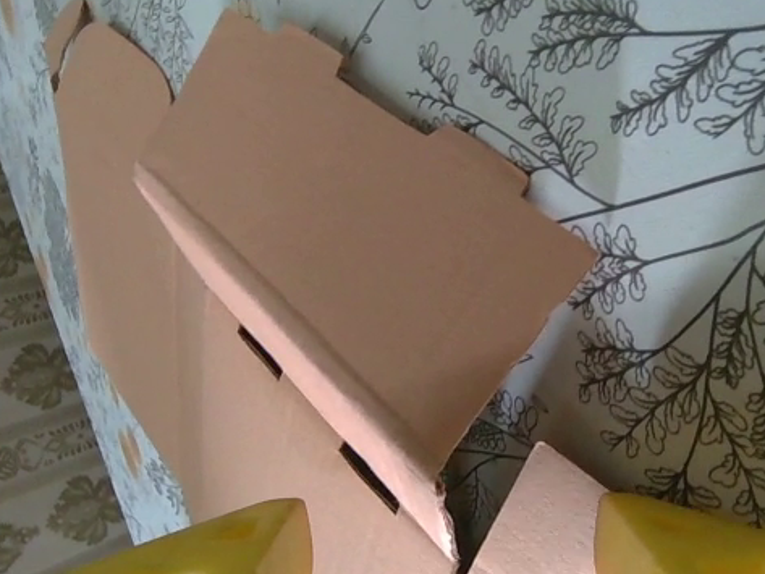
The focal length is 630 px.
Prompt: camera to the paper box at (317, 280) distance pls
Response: Approximately 0.110 metres.

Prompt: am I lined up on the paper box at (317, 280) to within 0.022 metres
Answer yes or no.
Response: No.

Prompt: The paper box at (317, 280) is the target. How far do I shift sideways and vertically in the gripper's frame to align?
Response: Left 0.023 metres, then up 0.027 metres.

